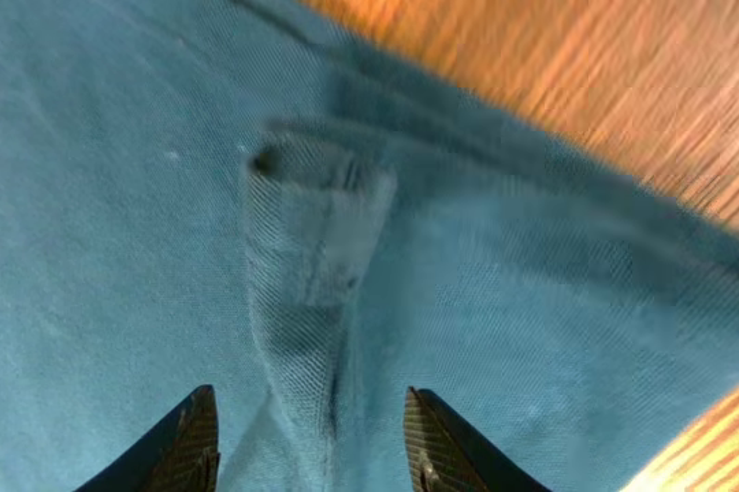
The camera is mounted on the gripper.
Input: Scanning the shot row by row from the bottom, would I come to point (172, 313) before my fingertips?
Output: No
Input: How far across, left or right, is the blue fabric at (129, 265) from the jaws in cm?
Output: Left 7.7 centimeters
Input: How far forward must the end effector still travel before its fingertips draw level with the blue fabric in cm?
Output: Roughly 8.3 centimeters
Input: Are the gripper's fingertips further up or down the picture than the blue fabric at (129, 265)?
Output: Down
